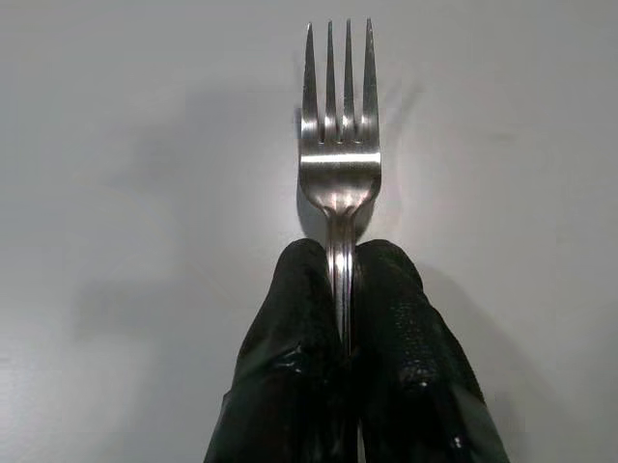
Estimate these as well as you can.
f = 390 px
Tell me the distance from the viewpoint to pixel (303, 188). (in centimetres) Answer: 10.9 centimetres
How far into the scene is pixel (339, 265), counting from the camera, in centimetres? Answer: 10.0 centimetres
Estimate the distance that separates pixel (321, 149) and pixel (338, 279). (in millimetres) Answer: 38 millimetres
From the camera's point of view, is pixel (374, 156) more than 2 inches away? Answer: Yes
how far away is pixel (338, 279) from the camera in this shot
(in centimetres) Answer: 9.8 centimetres
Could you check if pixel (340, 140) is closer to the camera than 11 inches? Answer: Yes
